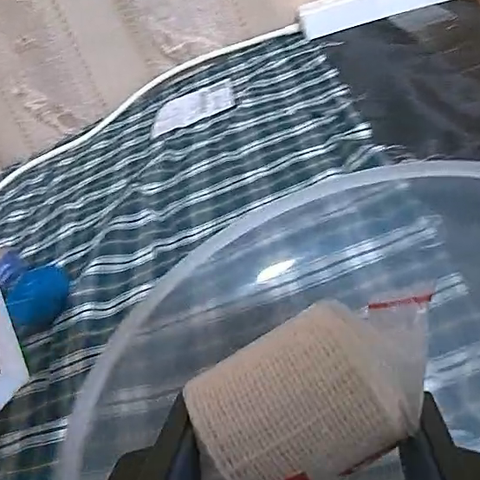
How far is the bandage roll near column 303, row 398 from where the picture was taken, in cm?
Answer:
Approximately 10.0 cm.
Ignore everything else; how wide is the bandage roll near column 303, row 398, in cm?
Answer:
About 3.4 cm, judging by the image.
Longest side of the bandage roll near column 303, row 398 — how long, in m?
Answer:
Probably 0.049 m.
